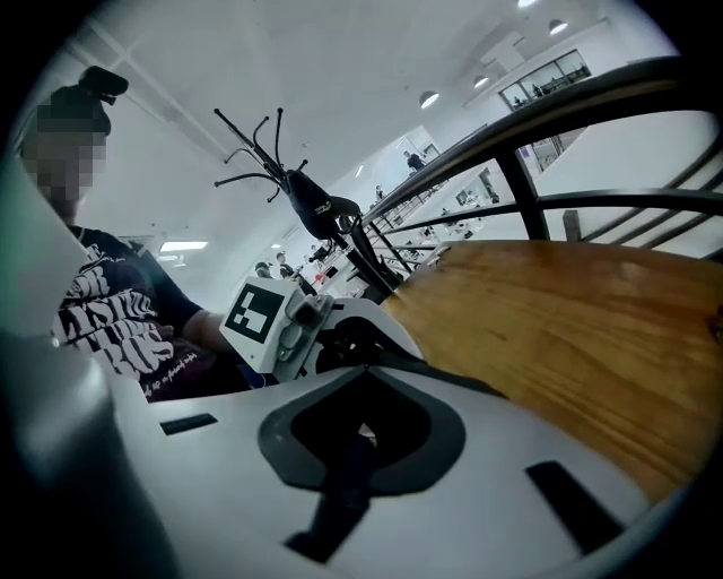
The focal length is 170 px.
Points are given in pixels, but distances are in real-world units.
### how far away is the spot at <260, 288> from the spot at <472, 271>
about 482 mm

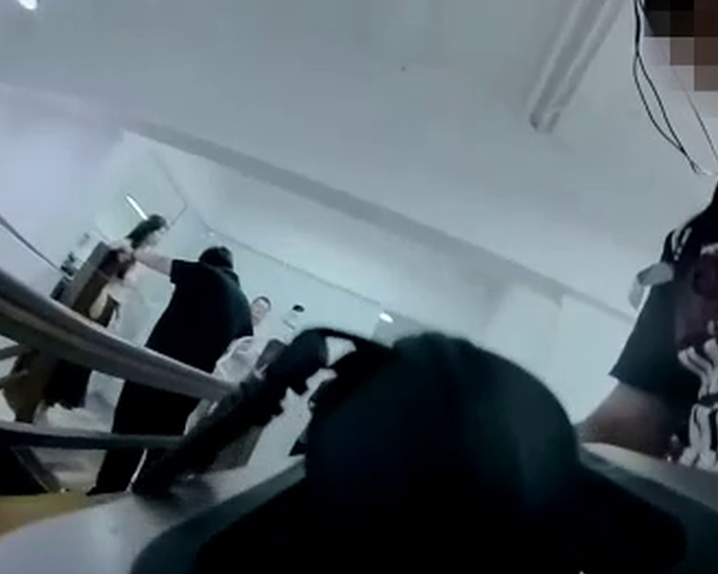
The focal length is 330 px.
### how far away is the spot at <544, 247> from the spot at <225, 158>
about 2181 mm

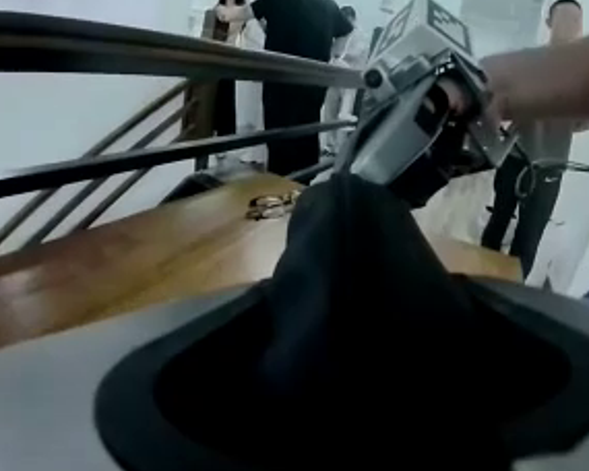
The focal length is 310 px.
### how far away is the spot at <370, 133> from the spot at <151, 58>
about 432 mm

